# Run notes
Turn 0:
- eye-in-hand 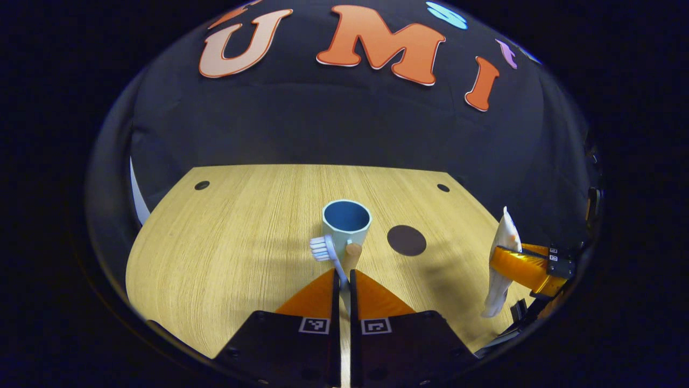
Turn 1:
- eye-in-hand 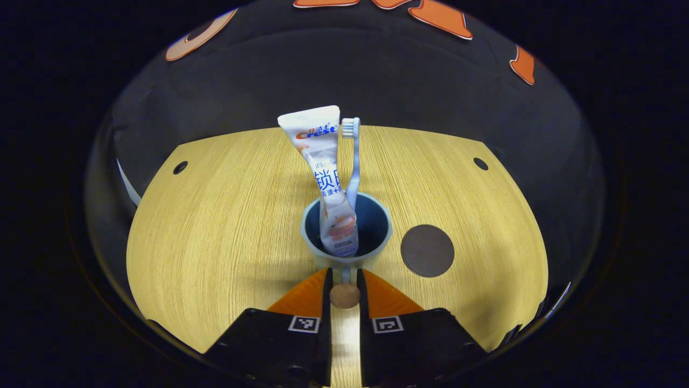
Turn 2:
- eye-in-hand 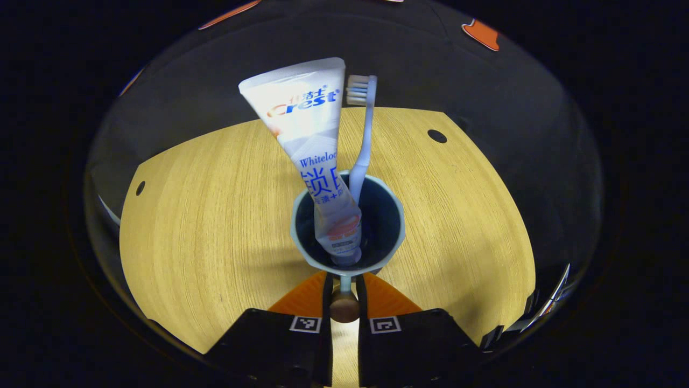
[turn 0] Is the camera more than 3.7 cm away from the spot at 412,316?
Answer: Yes
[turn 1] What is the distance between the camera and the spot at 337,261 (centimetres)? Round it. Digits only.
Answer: 14
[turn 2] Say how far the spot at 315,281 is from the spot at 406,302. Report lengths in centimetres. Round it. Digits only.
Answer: 7
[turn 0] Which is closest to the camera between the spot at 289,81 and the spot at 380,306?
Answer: spot at 380,306
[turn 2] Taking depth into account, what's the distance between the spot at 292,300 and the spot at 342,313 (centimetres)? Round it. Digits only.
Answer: 3
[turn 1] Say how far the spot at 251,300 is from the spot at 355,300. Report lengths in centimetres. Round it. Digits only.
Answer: 19
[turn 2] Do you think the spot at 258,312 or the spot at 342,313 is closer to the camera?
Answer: spot at 258,312
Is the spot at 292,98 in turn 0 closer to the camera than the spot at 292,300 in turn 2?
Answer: No
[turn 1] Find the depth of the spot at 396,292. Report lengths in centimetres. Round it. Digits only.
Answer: 10
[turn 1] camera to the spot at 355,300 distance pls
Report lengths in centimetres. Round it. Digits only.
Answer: 10
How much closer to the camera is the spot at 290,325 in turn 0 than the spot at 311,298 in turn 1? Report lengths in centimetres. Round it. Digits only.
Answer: 4
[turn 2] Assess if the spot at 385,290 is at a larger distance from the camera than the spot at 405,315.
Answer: Yes
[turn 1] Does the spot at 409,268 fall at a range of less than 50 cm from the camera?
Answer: Yes
